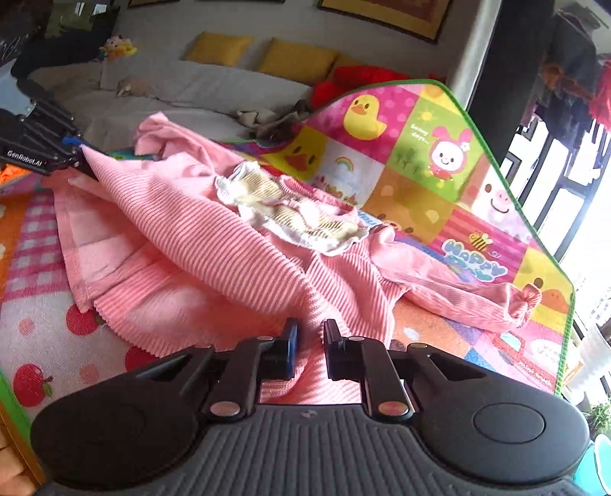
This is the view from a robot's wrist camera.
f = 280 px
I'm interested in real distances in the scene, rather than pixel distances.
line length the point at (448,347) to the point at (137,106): 155.5 cm.
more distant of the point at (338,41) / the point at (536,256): The point at (338,41).
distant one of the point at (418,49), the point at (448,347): The point at (418,49).
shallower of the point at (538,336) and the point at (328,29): The point at (538,336).
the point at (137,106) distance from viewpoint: 108.8 cm.
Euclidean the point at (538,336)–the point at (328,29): 167.4 cm.
